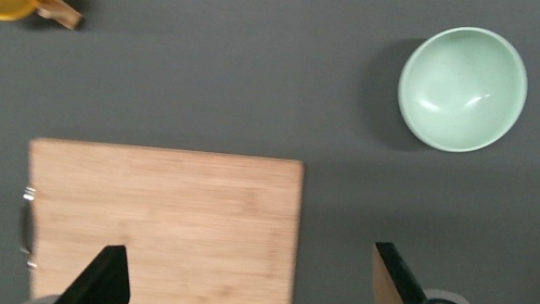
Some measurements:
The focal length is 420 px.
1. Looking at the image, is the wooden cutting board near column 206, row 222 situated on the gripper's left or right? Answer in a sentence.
To center on the wooden cutting board near column 206, row 222, the arm must translate left.
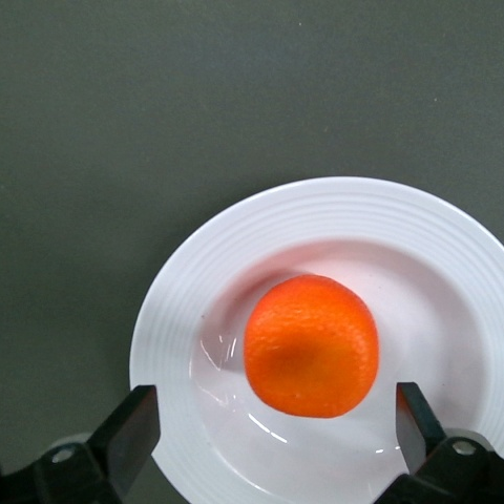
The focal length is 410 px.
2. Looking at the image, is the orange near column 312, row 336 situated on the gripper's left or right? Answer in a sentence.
To center on the orange near column 312, row 336, the arm must translate right.
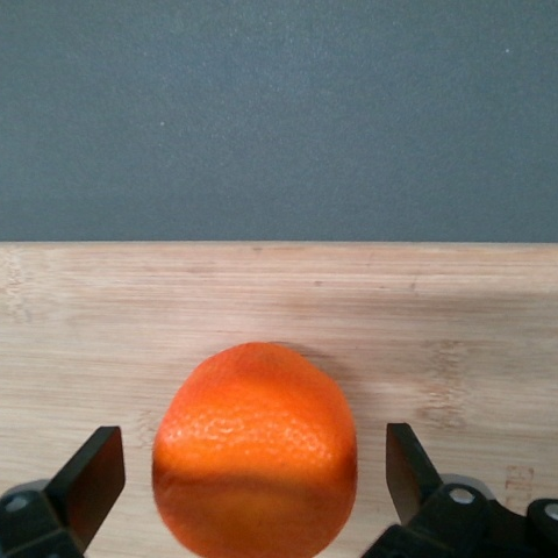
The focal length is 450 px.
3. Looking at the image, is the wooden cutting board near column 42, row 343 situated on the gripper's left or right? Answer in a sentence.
To center on the wooden cutting board near column 42, row 343, the arm must translate left.
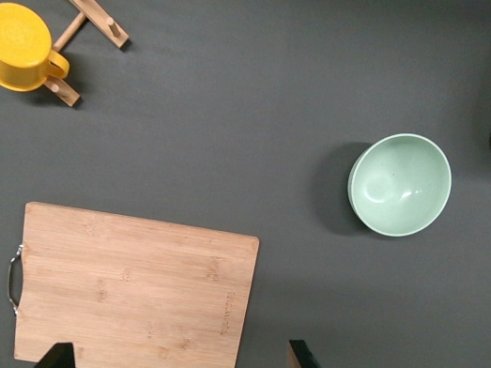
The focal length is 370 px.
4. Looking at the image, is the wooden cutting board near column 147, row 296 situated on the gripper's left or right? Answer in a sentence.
To center on the wooden cutting board near column 147, row 296, the arm must translate left.
